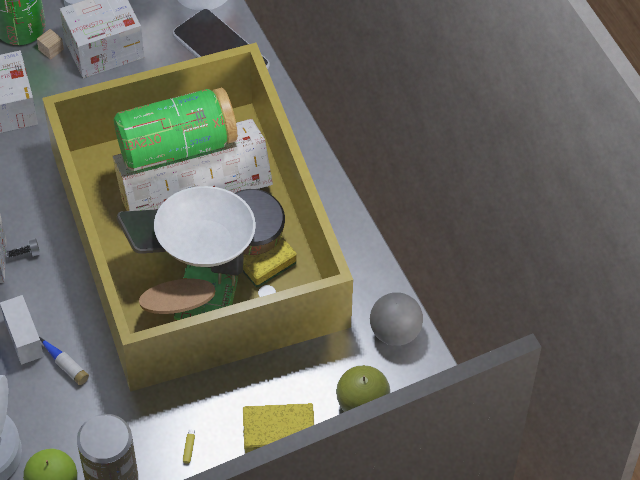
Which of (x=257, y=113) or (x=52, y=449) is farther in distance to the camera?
(x=257, y=113)

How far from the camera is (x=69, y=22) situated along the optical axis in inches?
106.34

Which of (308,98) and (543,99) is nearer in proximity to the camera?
(543,99)

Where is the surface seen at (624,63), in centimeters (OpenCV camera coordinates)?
(37.0, -21.4, 233.7)

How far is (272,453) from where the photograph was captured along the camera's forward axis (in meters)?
2.121

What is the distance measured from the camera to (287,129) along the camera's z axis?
2.547 metres

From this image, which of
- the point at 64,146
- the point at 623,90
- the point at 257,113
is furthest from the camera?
the point at 257,113

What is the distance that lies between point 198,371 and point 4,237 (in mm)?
327

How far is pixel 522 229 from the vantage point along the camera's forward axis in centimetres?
284.4

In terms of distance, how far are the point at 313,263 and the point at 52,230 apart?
14.03 inches

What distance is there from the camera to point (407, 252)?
344.1 centimetres

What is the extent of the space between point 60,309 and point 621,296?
747 millimetres

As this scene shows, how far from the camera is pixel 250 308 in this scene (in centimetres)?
239.8

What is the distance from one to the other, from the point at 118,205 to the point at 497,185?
59.7 centimetres

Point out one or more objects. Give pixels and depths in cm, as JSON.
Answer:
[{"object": "coaster", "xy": [177, 296], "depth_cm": 247.5}, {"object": "marker", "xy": [66, 363], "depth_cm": 246.9}]

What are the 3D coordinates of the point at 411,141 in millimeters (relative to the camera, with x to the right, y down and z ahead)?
(151, -163, 3184)

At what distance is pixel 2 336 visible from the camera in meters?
2.511

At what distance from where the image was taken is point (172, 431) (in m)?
2.438
